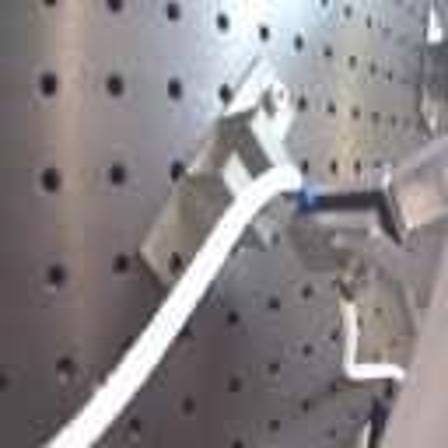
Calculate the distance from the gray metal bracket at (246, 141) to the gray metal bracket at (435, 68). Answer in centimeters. The direct distance between the gray metal bracket at (246, 141) and the gray metal bracket at (435, 68) works out to 24.0 cm.
